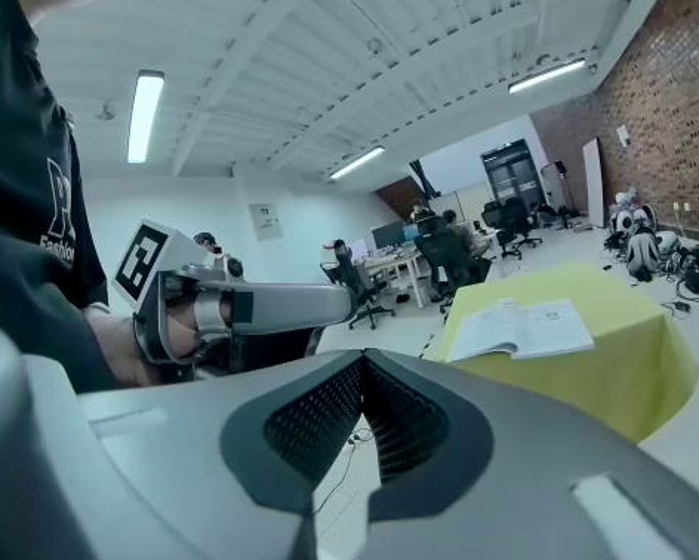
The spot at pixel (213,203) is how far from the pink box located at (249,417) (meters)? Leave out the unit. pink box not visible
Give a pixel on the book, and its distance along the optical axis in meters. (522,329), 0.48 m
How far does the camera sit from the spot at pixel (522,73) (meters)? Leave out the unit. 1.93
